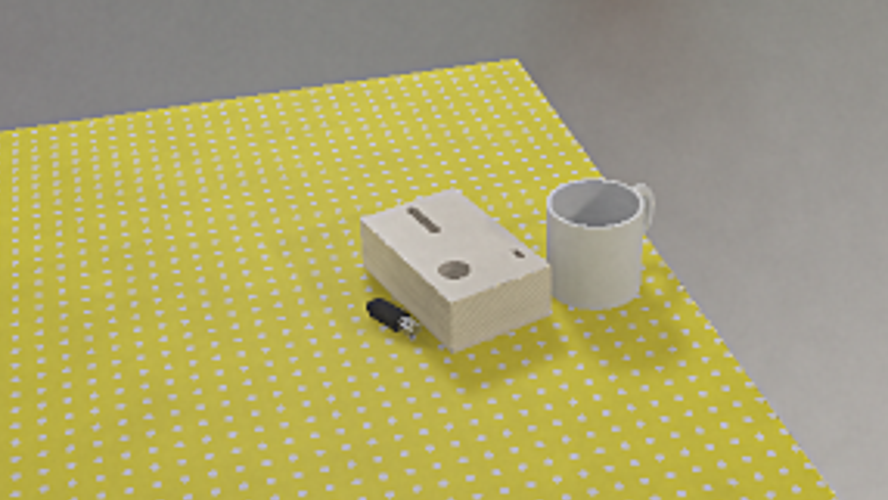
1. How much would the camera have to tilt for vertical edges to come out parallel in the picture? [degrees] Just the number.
33
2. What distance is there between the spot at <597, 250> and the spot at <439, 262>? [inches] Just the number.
5
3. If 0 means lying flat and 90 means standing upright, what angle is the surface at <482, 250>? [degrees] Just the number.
1
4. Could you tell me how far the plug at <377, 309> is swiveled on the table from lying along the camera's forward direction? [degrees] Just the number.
42
